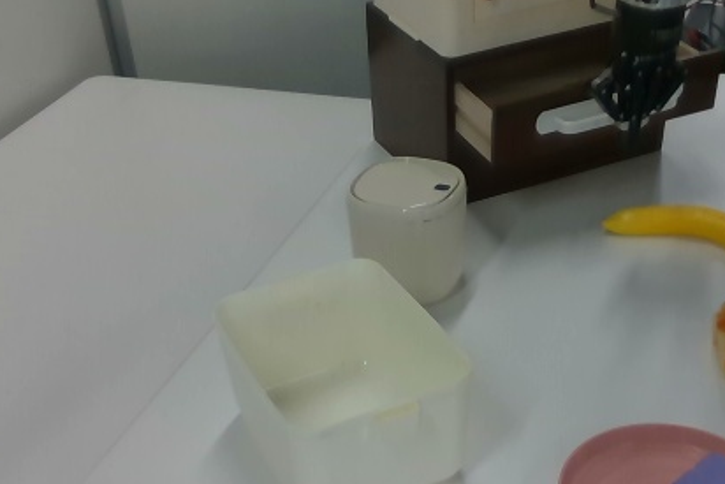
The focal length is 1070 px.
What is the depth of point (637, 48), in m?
1.165
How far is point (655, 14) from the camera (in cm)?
115.6
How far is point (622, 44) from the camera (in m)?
1.176
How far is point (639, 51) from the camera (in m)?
1.166
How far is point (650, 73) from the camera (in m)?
1.209
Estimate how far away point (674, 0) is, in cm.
112.2
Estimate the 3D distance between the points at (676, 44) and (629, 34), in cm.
5.5
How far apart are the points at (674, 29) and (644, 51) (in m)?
0.038
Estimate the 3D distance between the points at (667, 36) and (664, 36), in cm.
0.4
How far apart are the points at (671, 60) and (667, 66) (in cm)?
0.7
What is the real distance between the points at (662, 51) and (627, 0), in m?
0.070
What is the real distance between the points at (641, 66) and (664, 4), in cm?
8.8
